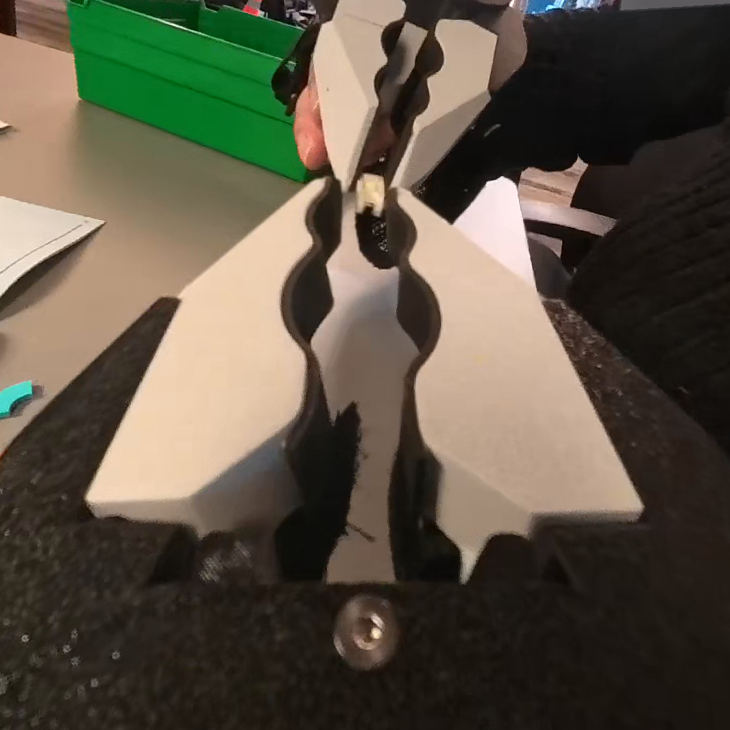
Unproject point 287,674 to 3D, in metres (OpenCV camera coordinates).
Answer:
(-0.007, 0.025, 0.054)

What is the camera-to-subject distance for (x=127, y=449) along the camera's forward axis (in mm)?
73

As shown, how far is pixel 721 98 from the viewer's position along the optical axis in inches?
12.97

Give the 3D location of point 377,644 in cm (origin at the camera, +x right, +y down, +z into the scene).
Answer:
(0.1, 2.5, 5.9)

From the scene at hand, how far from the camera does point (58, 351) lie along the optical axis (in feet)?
0.826

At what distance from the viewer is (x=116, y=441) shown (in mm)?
74

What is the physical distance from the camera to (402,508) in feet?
0.770

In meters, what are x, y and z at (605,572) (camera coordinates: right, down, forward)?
(0.025, 0.020, 0.064)

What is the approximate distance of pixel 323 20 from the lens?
0.168 m

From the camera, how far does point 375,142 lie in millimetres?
232

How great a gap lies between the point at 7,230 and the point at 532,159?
0.345m

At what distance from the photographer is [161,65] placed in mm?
452

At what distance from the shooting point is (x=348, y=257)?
0.389 metres
